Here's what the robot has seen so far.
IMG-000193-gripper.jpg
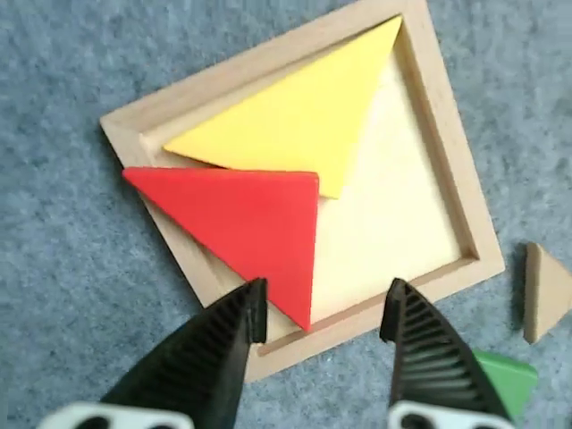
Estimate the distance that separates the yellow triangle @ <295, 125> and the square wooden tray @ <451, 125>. 6.0 cm
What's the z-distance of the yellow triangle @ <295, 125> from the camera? 14.9 cm
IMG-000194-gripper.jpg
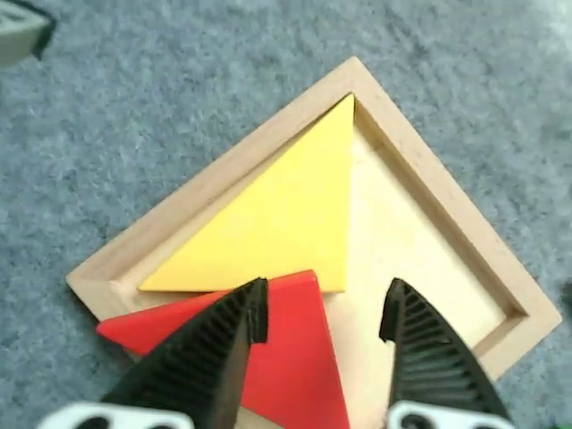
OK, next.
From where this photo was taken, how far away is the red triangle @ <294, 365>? 13.2 cm
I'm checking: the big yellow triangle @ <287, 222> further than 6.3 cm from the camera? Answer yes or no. Yes
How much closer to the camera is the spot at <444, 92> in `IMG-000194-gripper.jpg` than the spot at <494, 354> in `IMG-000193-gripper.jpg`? 3.8 cm
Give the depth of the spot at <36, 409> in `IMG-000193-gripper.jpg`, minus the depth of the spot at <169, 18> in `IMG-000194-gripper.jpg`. 3.5 cm
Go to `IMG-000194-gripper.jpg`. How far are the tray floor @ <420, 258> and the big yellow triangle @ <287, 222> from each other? 5.1 cm
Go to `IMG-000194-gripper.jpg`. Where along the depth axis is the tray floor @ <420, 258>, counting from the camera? 14.7 cm
